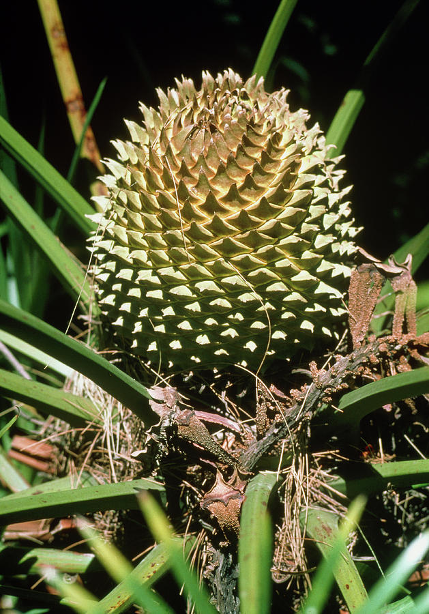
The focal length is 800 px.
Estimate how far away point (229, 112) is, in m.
0.600
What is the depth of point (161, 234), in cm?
58.4
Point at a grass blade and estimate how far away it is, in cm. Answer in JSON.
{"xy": [84, 130], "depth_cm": 72.0}
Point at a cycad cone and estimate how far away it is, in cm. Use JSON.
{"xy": [222, 229], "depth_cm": 57.5}
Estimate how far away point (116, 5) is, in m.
0.936
